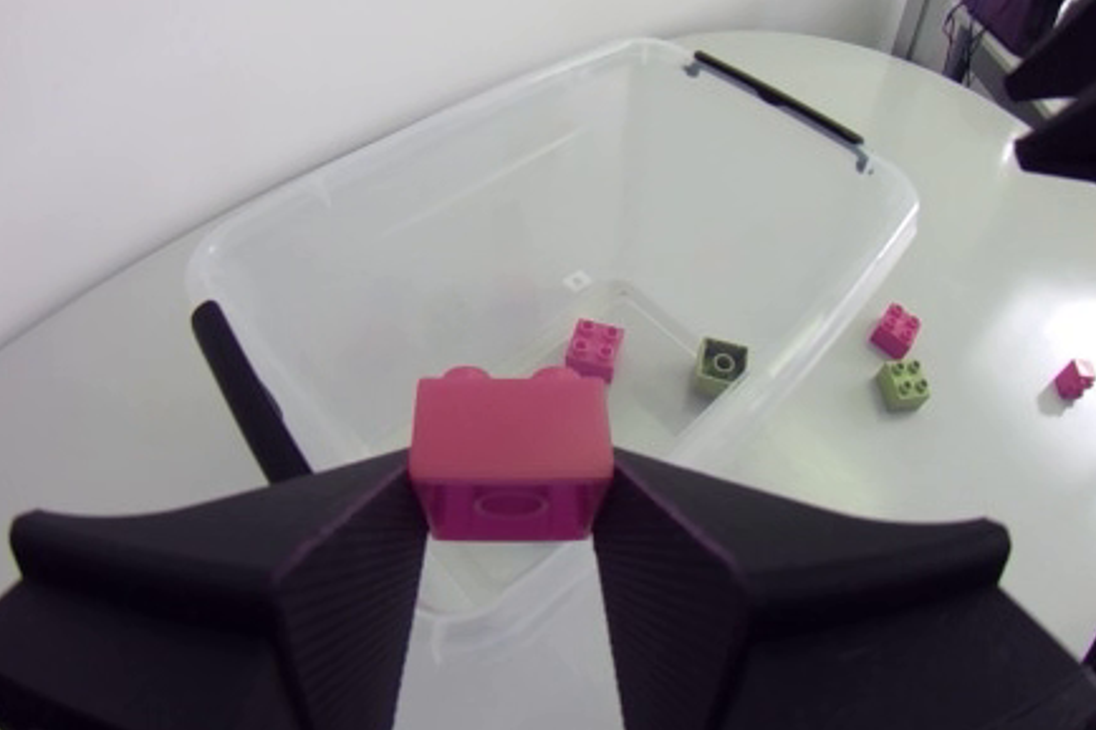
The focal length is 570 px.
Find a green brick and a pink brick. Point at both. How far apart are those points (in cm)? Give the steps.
Green brick: pixel (905, 390), depth ≈ 32.0 cm
Pink brick: pixel (513, 435), depth ≈ 9.2 cm
Difference across the image ≈ 27.2 cm
Depth difference = 32.0 - 9.2 = 22.8 cm
Straight-line distance = √(difference across the image² + depth difference²) = √(27.2² + 22.8²) = 35.5 cm
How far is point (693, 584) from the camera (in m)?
0.052
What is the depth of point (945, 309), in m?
0.389
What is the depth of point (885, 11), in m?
1.048
